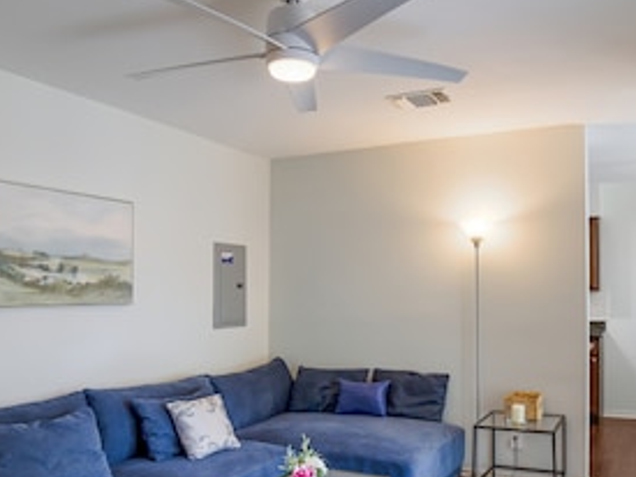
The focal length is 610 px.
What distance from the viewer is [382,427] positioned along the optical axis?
13.4 ft

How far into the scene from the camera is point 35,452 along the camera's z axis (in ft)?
9.82

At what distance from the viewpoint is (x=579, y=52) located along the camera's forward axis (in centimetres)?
299

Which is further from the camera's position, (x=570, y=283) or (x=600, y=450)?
(x=600, y=450)

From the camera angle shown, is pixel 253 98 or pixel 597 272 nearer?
pixel 253 98

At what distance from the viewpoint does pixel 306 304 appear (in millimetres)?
5260

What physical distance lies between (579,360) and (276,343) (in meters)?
2.57

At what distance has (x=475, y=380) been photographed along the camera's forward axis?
175 inches

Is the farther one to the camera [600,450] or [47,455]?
[600,450]

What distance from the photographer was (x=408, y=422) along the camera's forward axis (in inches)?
167

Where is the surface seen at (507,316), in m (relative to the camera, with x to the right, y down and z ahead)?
(1.44, 0.59, 4.40)

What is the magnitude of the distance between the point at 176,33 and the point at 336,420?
2732mm

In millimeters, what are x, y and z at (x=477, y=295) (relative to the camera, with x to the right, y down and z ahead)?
(1236, 446, 4523)

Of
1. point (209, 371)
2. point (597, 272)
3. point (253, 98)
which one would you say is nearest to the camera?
point (253, 98)

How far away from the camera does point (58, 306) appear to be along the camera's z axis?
375 centimetres

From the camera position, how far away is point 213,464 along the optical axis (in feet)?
11.4

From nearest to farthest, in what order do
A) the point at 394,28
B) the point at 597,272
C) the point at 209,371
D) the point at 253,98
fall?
the point at 394,28 < the point at 253,98 < the point at 209,371 < the point at 597,272

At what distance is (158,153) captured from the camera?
448cm

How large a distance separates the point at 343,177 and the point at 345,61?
2594mm

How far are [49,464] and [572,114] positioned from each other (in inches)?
146

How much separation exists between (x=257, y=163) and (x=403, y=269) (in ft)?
5.27

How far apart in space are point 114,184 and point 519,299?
2901 millimetres

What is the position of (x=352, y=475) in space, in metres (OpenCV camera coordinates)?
(0.20, 1.28, 3.15)
